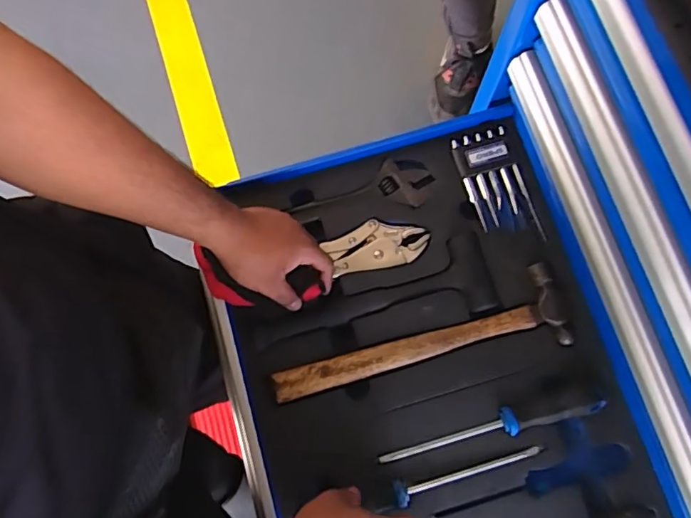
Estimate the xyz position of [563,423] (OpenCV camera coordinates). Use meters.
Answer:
(0.232, 0.175, 0.576)

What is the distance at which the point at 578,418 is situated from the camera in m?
0.578

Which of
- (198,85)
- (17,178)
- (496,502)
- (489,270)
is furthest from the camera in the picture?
(198,85)

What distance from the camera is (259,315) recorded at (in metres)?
0.603

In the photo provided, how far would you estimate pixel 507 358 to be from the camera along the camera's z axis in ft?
1.933

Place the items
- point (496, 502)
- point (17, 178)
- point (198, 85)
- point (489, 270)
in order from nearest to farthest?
point (17, 178)
point (496, 502)
point (489, 270)
point (198, 85)

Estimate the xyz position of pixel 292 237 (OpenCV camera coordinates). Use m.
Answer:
(-0.053, -0.022, 0.543)

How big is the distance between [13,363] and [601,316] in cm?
59.0

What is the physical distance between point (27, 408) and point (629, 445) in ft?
1.864

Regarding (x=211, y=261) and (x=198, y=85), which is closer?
(x=211, y=261)

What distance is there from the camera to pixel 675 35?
327 millimetres

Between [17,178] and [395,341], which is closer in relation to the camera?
[17,178]

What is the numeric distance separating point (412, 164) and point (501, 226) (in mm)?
128

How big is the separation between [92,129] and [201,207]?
0.385 feet

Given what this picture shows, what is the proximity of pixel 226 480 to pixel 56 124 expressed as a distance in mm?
483

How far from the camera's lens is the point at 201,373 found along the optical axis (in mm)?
606

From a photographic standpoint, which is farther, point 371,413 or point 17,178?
point 371,413

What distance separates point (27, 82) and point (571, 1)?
17.00 inches

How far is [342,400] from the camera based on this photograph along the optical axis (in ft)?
1.904

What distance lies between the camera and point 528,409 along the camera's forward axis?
57.3 cm

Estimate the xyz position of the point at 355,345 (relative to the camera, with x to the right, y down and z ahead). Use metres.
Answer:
(0.011, 0.096, 0.597)

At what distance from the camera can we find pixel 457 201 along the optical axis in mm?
640

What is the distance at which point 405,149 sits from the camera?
0.653m
